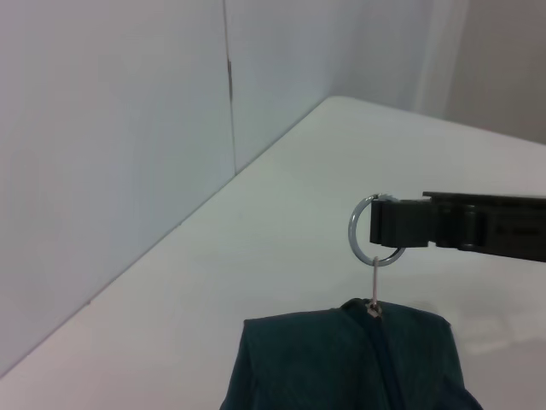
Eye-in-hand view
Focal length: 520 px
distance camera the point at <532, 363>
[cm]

Close to 42.0 cm.

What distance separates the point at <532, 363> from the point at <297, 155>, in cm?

35.3 cm or so.

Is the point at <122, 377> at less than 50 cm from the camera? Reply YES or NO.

YES

